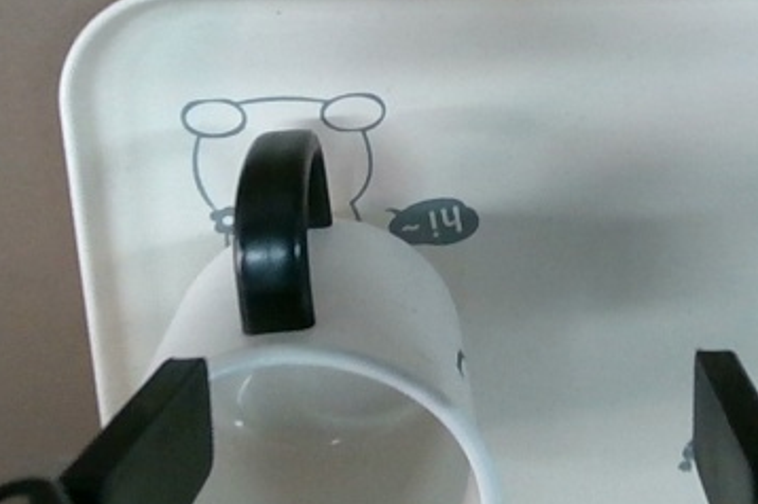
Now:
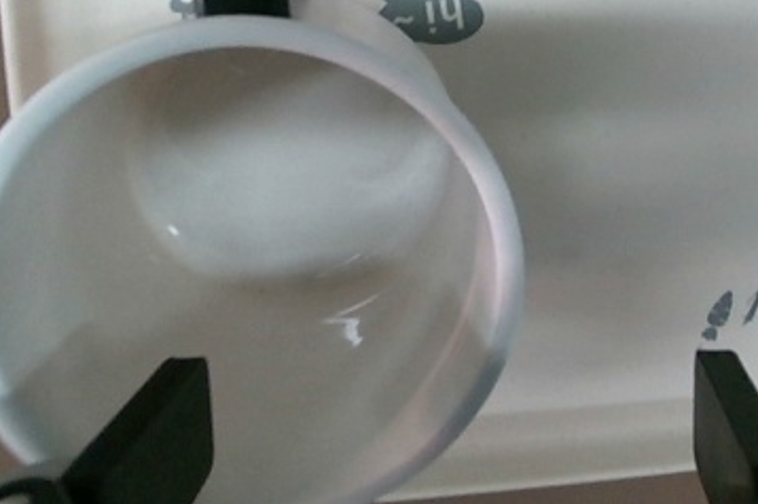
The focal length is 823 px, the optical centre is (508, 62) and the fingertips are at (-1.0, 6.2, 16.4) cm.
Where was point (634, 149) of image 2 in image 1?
[614, 318]
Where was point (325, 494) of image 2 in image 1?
out of view
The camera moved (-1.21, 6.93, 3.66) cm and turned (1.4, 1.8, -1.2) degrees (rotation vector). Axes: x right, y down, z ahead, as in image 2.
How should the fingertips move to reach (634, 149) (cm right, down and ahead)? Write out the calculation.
Same point in image 1: (614, 318)
Lens distortion: small
Corrected for the turn = (614, 318) rotated by (-1.4, -1.8, 1.2) degrees = (583, 341)
Shift in y = 341 - 149 = 192 px
Pixels from centre = 341 - 62 = 279 px
Depth = (focal length × move down - pixels from centre × move ahead) / shift = (823 × 6.93 - 279 × 3.66) / 192 = (5703.39 - 1021.14) / 192 = 4682.25 / 192 = 24.4 cm
Right of the camera = (x - centre x) × depth / focal length = (634 - 508) × 24.4 / 823 = 3.7 cm
Down from the camera = (y - centre y) × depth / focal length = (149 - 62) × 24.4 / 823 = 2.6 cm
Offset = (right, down, depth) - fingertips = (3.7, 2.6, 24.4) - (-1.0, 6.2, 16.4) = (4.7, -3.6, 8.0) cm
Would closing now pinch that exact spot? no
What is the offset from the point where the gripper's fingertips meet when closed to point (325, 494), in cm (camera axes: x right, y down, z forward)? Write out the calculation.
Same point in image 1: out of view, so can't triangulate
Estimated depth ≈ 16.0 cm
Right of the camera = (x - centre x) × depth / focal length = (325 - 508) × 16.0 / 823 = -3.6 cm
Down from the camera = (y - centre y) × depth / focal length = (494 - 62) × 16.0 / 823 = 8.4 cm
Offset = (right, down, depth) - fingertips = (-3.6, 8.4, 16.0) - (-1.0, 6.2, 16.4) = (-2.6, 2.2, -0.4) cm
Would closing now pinch that exact spot? no
